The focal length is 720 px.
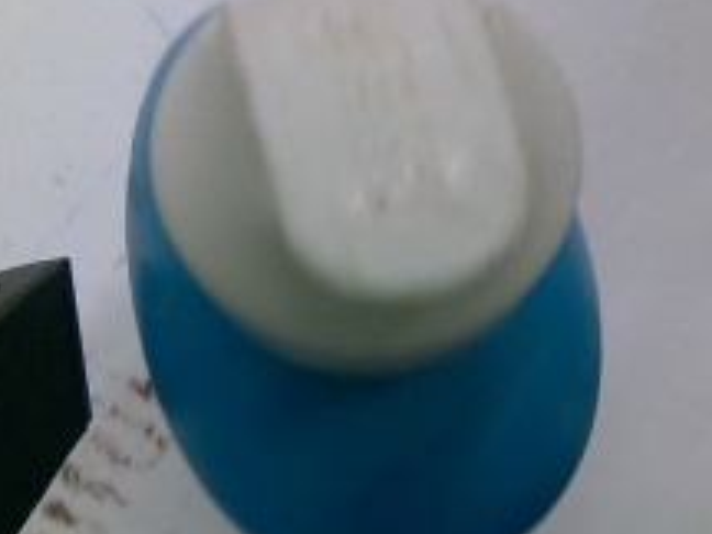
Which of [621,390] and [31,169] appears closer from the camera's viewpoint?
[621,390]

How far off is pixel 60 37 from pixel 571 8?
198mm

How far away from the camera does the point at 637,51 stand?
10.75 inches

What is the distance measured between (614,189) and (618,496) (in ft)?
0.35

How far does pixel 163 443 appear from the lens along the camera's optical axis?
0.753ft

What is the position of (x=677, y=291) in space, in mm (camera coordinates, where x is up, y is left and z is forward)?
(-8, -111, 245)

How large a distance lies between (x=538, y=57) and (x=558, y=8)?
0.03 metres

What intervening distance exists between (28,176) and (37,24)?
0.06m

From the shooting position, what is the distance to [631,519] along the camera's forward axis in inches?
8.78

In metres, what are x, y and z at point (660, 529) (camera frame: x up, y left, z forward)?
(-0.082, -0.096, 0.222)

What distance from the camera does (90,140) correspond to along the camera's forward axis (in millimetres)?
262

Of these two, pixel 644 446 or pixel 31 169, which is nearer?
pixel 644 446

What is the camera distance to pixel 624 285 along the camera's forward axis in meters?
0.25

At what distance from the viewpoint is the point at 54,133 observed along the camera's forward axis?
0.26m

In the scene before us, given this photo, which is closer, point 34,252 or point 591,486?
point 591,486

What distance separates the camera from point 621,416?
0.763 feet

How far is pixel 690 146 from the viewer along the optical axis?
0.26m
